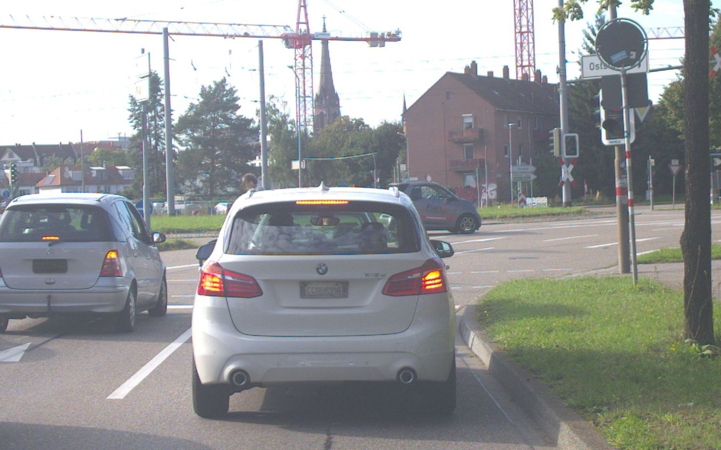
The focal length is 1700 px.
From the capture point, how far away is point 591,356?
44.5 ft

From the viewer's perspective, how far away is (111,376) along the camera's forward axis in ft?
47.4

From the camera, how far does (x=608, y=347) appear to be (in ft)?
47.5

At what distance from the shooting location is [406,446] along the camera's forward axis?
10323 millimetres

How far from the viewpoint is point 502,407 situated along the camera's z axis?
39.6ft

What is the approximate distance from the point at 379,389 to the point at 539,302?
28.3 feet

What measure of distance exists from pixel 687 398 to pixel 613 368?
175 centimetres

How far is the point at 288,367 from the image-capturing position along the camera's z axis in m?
10.9

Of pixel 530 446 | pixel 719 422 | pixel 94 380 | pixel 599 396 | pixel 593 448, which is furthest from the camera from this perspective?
pixel 94 380

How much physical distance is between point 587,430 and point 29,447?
11.0 feet

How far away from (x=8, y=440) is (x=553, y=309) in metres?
9.22

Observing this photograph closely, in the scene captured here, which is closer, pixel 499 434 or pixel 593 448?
pixel 593 448

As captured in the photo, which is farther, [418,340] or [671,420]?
[418,340]

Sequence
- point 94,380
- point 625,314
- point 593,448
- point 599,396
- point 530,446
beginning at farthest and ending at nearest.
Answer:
1. point 625,314
2. point 94,380
3. point 599,396
4. point 530,446
5. point 593,448

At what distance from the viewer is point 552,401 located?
11333 mm

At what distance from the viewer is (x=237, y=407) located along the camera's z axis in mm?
11398

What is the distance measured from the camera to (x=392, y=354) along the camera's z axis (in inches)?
428

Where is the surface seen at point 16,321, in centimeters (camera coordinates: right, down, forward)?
(-381, 107, 1887)

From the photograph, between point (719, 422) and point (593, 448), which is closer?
point (593, 448)

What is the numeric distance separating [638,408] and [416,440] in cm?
140

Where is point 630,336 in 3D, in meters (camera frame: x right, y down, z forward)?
(2.39, 0.98, 15.11)

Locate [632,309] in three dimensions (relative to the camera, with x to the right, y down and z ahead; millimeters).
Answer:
(2966, 922, 18583)

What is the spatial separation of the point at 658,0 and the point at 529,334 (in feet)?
10.8
